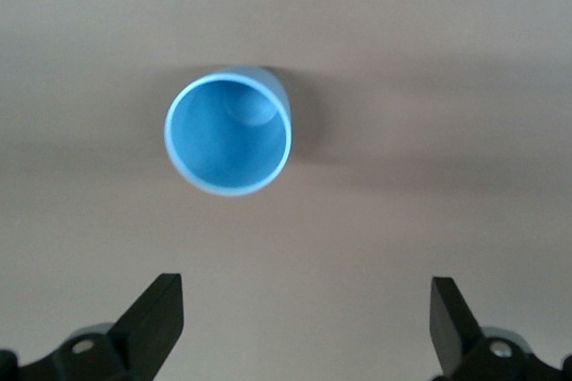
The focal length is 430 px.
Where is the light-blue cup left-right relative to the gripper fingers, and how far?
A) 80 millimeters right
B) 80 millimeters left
B
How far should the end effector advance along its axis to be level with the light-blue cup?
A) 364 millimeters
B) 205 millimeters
B
